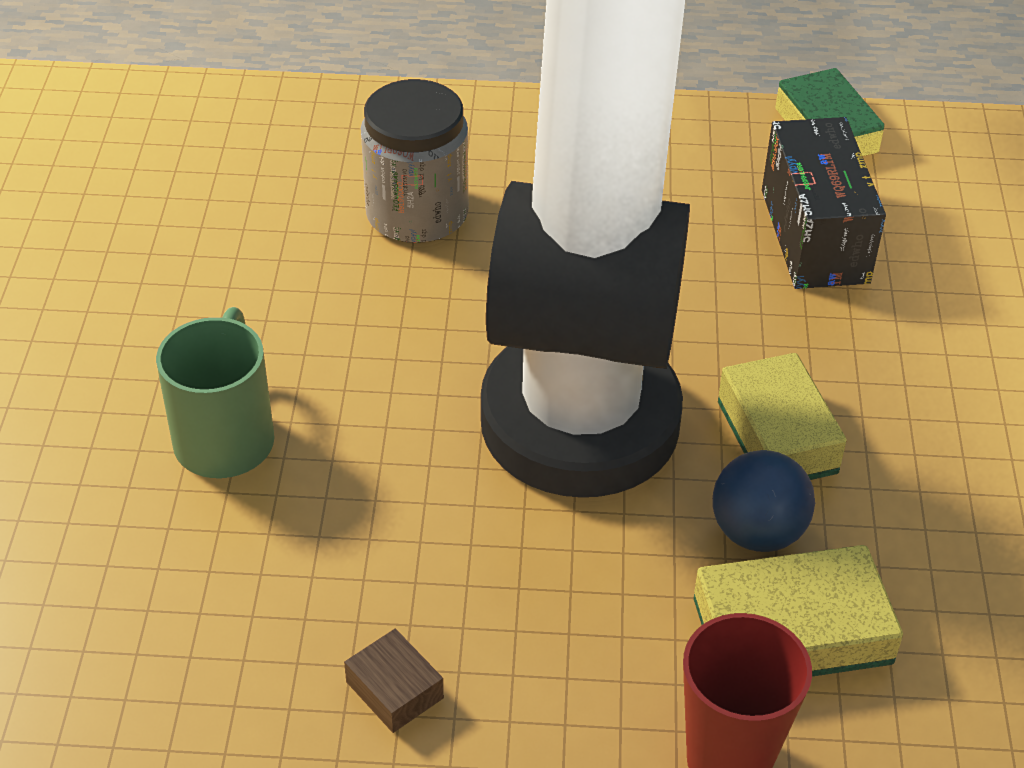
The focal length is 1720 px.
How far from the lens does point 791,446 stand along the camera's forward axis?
1156 millimetres

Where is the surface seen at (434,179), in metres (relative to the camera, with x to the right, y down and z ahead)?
(-0.059, -0.155, 1.298)

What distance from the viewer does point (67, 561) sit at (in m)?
1.126

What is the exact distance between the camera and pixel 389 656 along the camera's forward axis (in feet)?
3.448

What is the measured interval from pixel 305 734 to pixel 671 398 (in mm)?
344

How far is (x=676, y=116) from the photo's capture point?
4.806ft

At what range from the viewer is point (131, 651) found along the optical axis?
1.077 m

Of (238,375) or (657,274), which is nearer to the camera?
(657,274)

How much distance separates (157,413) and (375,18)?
59.11 inches

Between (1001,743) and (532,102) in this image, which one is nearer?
(1001,743)

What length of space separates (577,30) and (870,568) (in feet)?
1.267

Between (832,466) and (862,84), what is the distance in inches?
56.91

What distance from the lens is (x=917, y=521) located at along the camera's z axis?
115.9 cm

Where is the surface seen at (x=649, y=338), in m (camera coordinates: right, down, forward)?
(0.086, -0.028, 1.069)

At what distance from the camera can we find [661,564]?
3.710 ft

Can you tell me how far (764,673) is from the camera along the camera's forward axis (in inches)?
39.47
